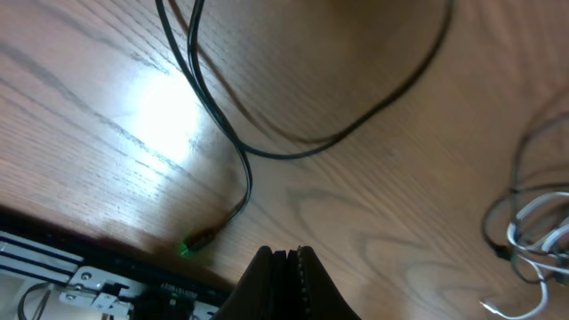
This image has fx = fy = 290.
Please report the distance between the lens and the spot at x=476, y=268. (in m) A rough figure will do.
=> About 0.41 m from the camera.
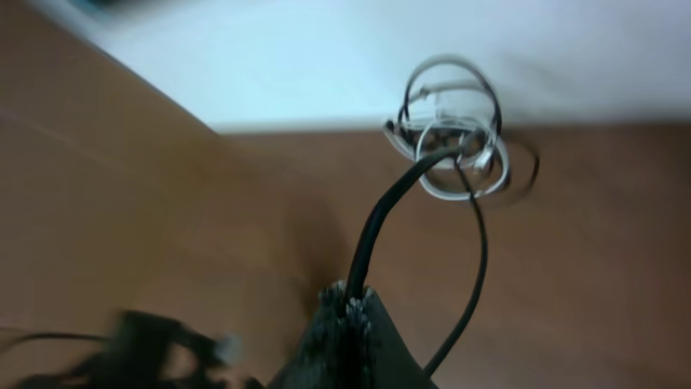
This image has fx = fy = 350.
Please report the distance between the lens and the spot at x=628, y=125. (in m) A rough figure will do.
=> About 0.51 m from the camera.
